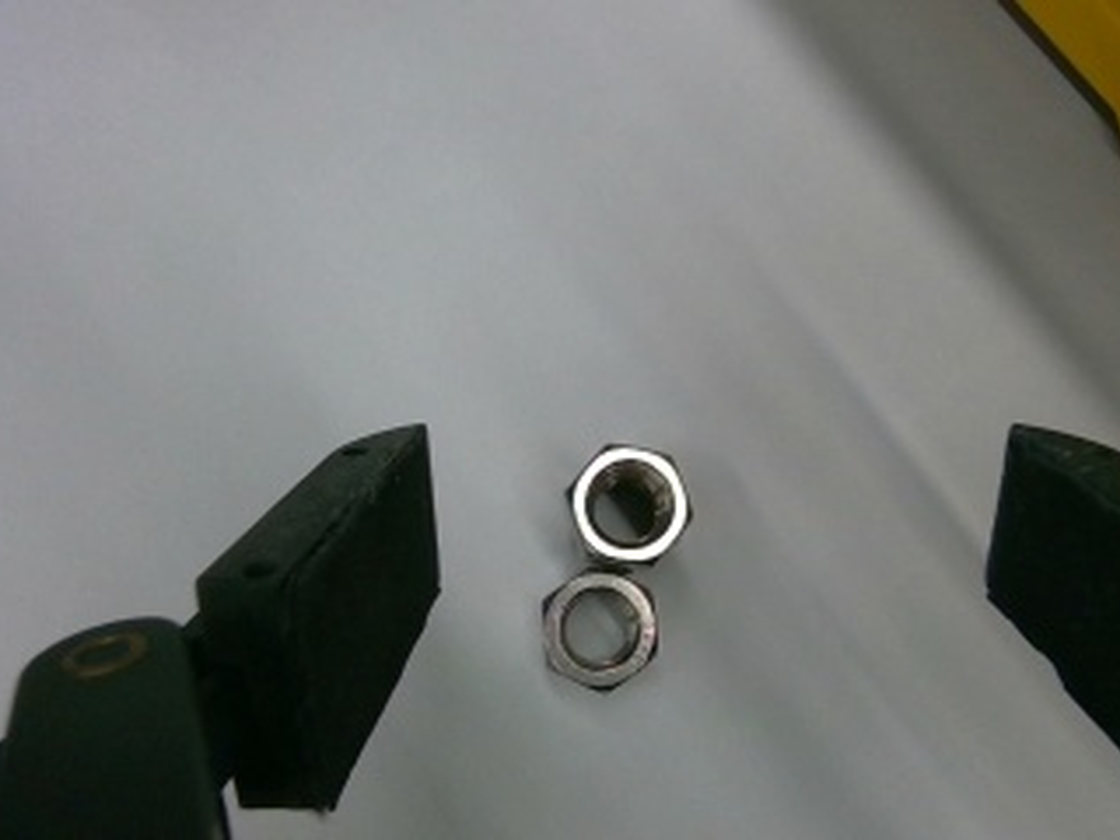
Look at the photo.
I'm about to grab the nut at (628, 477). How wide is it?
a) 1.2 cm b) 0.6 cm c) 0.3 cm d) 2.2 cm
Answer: d) 2.2 cm
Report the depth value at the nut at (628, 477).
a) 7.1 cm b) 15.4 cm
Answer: b) 15.4 cm
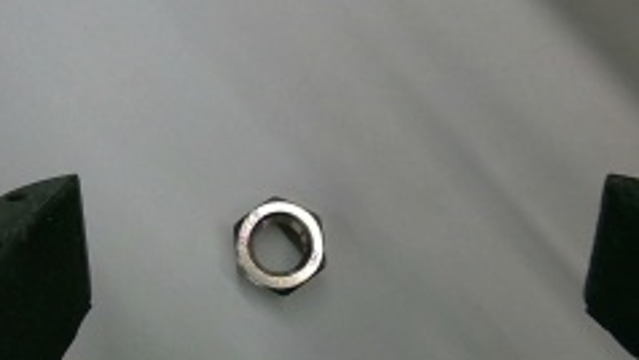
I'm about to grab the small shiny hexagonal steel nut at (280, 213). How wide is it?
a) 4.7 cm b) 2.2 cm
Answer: b) 2.2 cm
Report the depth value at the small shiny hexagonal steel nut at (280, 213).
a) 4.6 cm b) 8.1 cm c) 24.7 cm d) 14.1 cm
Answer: d) 14.1 cm
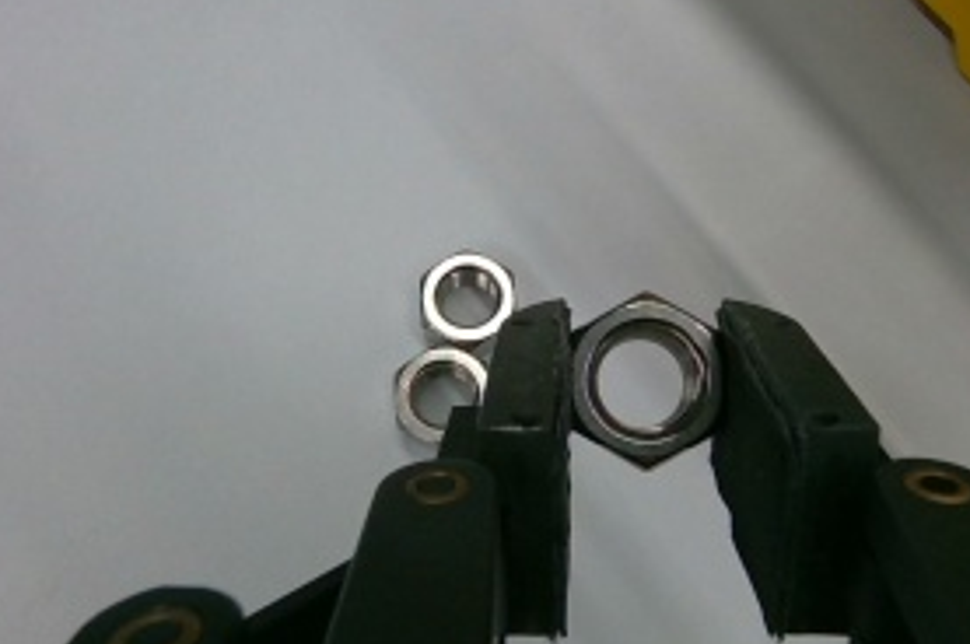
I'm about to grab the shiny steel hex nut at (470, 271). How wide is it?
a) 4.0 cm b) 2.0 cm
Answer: b) 2.0 cm
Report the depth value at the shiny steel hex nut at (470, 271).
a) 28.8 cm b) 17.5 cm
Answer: b) 17.5 cm
